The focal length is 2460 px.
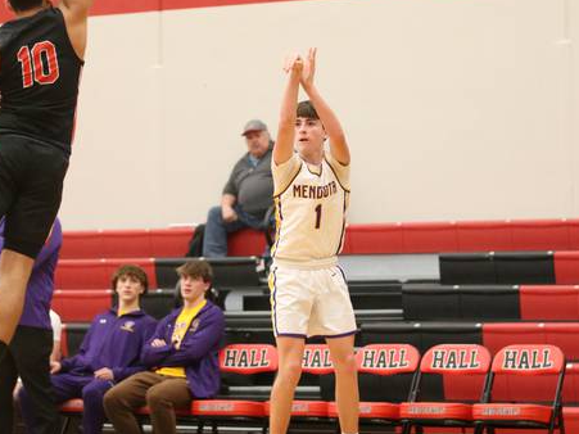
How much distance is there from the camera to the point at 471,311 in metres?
16.4

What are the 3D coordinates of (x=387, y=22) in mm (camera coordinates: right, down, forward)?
(849, -1693, 21417)

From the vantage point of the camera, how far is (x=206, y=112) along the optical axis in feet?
73.4

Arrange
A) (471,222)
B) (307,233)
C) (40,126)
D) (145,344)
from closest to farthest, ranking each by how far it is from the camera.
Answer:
(40,126) < (307,233) < (145,344) < (471,222)

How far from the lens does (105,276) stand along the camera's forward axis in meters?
19.7

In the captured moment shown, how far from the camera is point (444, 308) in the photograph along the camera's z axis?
16400 millimetres

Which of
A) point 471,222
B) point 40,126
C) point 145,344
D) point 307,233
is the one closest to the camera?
point 40,126

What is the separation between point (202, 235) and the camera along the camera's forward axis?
2007cm

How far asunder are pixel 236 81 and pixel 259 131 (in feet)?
7.70

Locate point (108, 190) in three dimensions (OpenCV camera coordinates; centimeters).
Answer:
(-169, -25, 2297)

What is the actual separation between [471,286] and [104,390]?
3.36 m

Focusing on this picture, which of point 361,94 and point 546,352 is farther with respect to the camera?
point 361,94

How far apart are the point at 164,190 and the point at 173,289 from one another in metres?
4.64

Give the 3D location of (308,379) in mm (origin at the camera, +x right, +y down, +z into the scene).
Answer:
(126, 1059, 16078)

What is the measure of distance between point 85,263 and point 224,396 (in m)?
4.80

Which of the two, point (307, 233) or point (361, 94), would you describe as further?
point (361, 94)

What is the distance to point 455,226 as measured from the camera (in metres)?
19.5

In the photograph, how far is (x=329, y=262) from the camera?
11.7 m

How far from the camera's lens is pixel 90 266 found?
19850 mm

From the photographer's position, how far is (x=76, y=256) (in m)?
21.6

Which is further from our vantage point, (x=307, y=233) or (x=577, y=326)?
(x=577, y=326)

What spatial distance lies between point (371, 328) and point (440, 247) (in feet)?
14.4

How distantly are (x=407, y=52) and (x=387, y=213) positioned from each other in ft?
4.65
